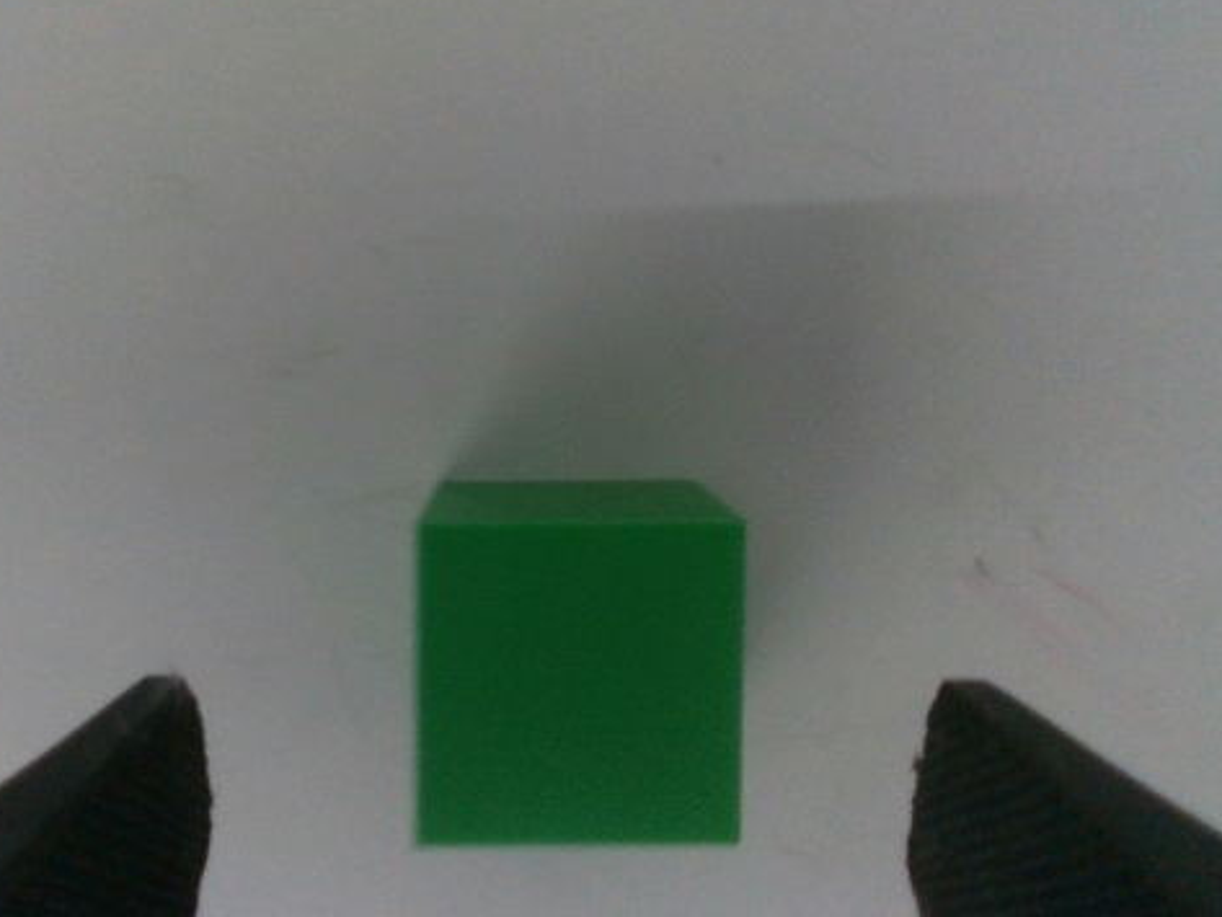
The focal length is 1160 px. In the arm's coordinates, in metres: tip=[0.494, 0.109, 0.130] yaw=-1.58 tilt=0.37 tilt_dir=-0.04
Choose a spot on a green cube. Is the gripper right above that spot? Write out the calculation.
Green cube: at (582, 572)
Spot straight below the gripper: (532, 679)
Offset right in the picture ~ 0.007 m
Offset up in the picture ~ 0.016 m
Picture right, in the arm's axes = (cos(yaw), sin(yaw)) = (cos(-1.58), sin(-1.58)) = (-0.009, -1.000)
Picture up, in the arm's axes = (-sin(yaw), cos(yaw)) = (1.000, -0.009)
Move = offset right * picture right + offset up * picture up = 0.007 * (-0.009, -1.000) + 0.016 * (1.000, -0.009) = (0.016, -0.007) m
New position = tip + move = (0.494, 0.109) + (0.016, -0.007) = (0.510, 0.102) m
Distance to move = sqrt(0.016**2 + (-0.007)**2) = 0.017 m
Lined up (within 0.02 m)? 0.017 < 0.02, so yes
